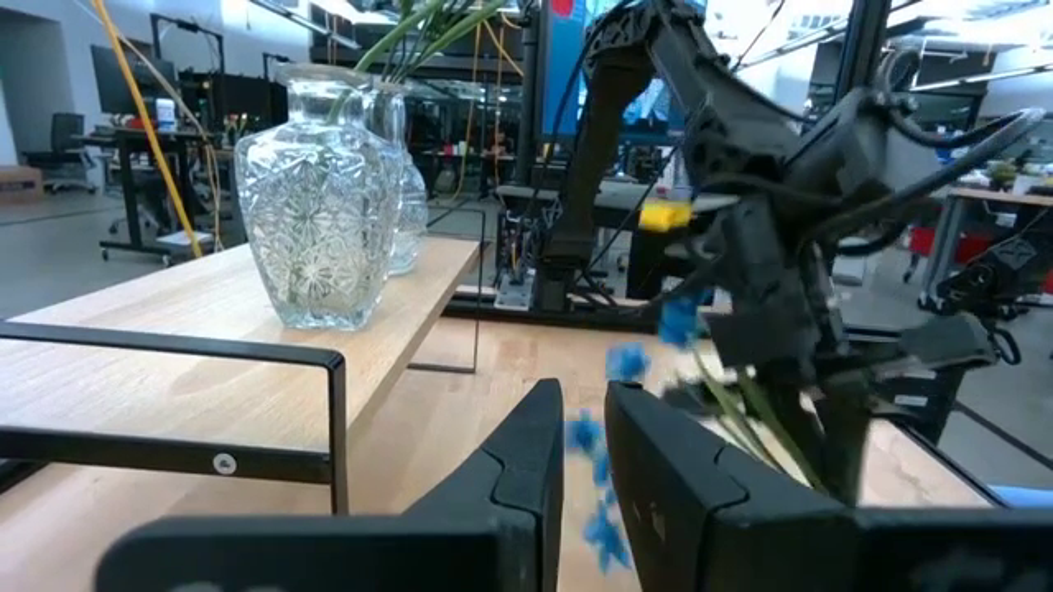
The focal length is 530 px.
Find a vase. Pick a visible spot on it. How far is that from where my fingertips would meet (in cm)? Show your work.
Where the fingertips would meet: at (580, 394), depth ≈ 11.0 cm
Vase: at (316, 166), depth ≈ 24.4 cm
Ahead = object depth - fingertip depth = 24.4 - 11.0 = 13.4 cm
Right of the fingertips ≈ -10.9 cm
Down from the fingertips ≈ -8.1 cm
Straight-line distance = sqrt(ahead^2 + right^2 + down^2) = sqrt(13.4^2 + (-10.9)^2 + (-8.1)^2) = 19.1 cm
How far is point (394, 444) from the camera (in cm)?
45.6
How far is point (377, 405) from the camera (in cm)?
22.3
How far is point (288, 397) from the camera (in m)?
0.204
